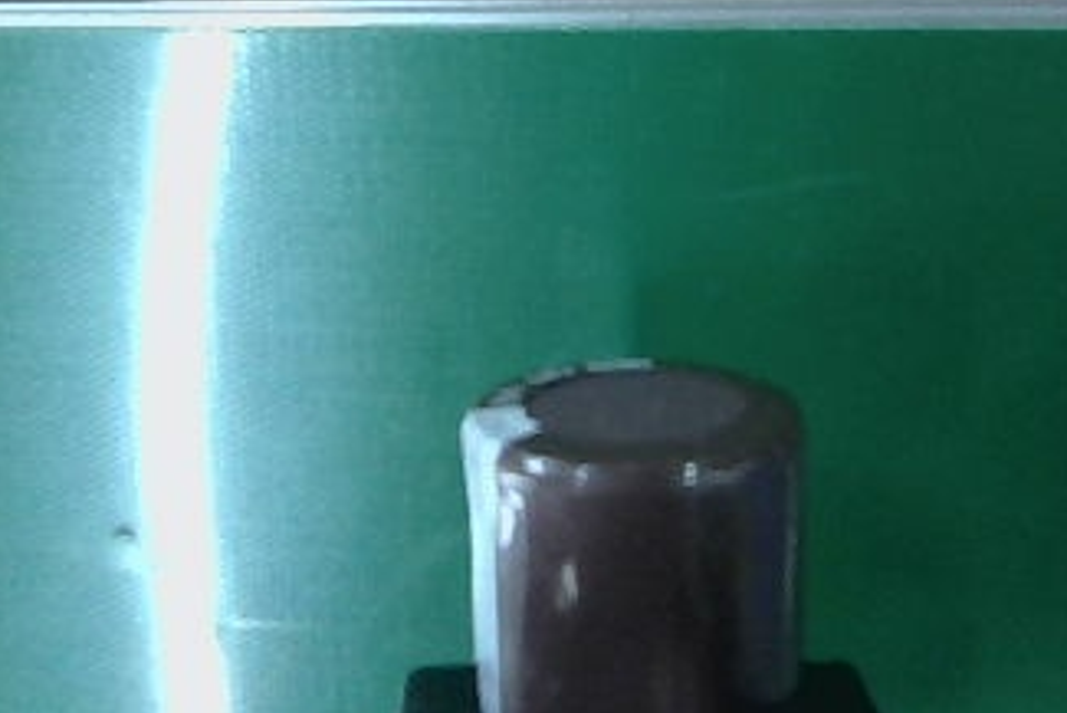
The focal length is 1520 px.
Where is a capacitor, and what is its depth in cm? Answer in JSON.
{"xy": [628, 484], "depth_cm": 13.0}
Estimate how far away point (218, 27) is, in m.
0.17
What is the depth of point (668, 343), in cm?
16.4
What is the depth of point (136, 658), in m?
0.18
